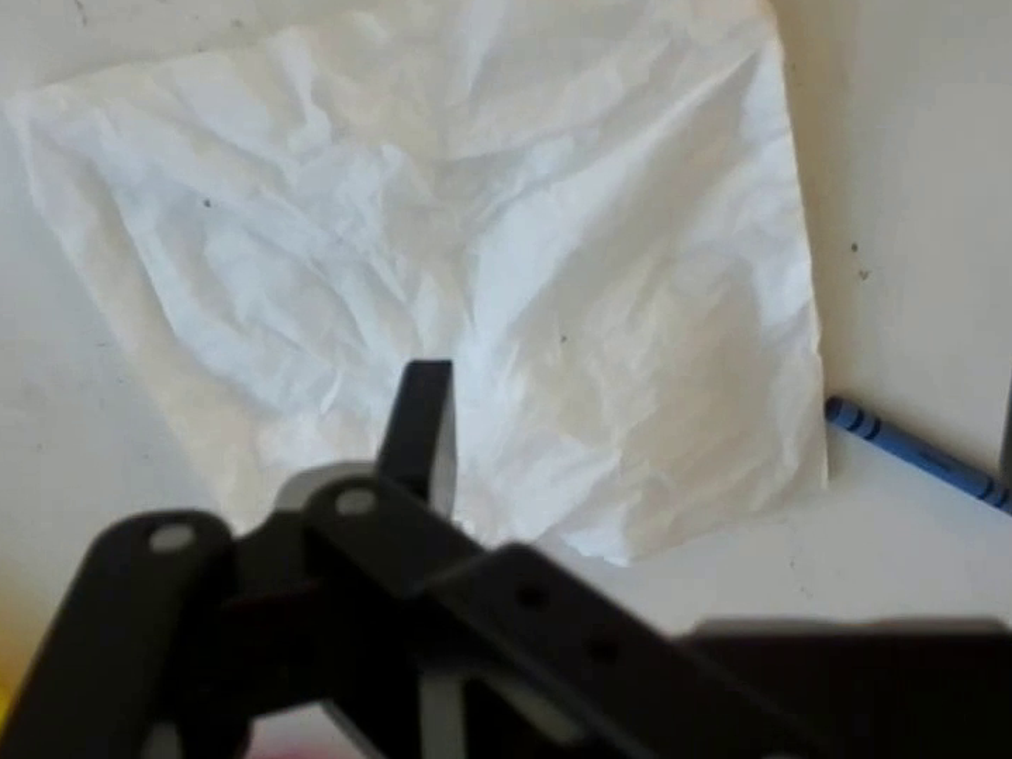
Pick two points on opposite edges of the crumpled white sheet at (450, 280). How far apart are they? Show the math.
Actual span: about 19.2 cm
Endpoints: (152, 394), (796, 149)
Span in pixels = sqrt((796 - 152)^2 + (394 - 149)^2) = 689 px
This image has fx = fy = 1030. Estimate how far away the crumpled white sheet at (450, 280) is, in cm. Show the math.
Distance from the camera = focal length * actual span / span in pixels = 1030 * 19.2 / 689 = 28.7 cm
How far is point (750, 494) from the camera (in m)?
0.309
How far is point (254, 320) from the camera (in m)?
0.289
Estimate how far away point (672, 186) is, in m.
0.265
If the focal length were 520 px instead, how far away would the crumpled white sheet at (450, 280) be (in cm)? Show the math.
Distance from the camera = focal length * actual span / span in pixels = 520 * 19.2 / 689 = 14.5 cm
